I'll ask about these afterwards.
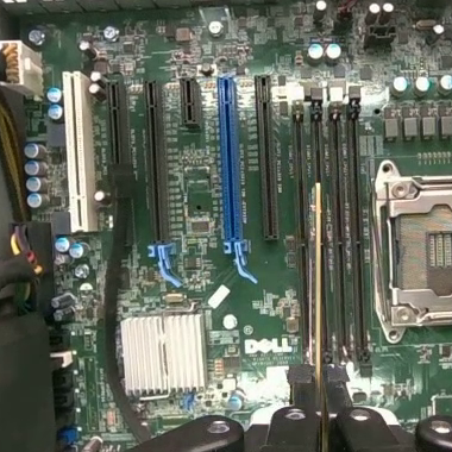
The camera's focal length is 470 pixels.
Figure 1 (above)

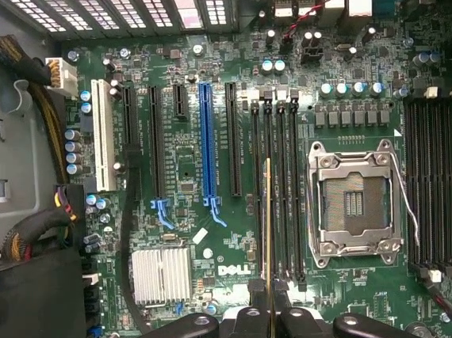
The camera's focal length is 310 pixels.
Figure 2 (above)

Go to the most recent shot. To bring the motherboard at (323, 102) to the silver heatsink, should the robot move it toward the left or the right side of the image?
Left.
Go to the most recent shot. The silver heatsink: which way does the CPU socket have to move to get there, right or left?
Left.
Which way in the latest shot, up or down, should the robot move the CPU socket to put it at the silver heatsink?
Down.
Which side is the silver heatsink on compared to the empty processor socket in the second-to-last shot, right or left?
Left.
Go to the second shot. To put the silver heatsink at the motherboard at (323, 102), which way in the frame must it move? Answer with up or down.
Up.
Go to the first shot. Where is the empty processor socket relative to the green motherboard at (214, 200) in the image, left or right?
Right.
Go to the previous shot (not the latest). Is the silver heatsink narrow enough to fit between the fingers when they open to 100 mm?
Yes.
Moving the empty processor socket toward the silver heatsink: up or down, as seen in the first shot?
Down.
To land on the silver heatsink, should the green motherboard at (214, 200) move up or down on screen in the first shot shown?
Down.
